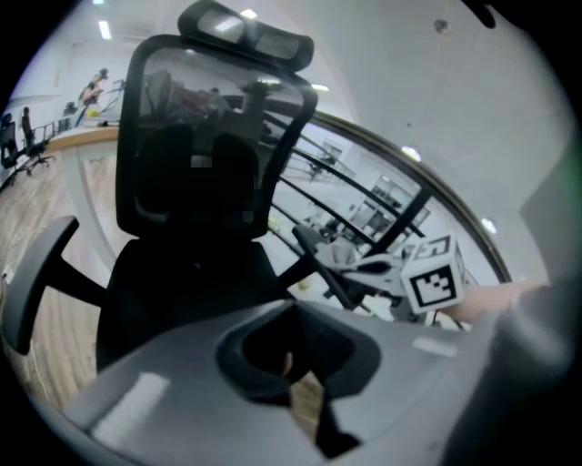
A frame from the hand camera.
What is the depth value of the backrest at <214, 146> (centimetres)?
27.2 centimetres.
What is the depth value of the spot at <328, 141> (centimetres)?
414.0 centimetres.
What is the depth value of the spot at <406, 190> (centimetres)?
413.5 centimetres.
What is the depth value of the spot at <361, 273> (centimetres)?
22.2 centimetres.
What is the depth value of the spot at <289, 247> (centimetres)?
90.1 centimetres.
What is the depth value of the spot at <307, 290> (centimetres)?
85.2 centimetres.
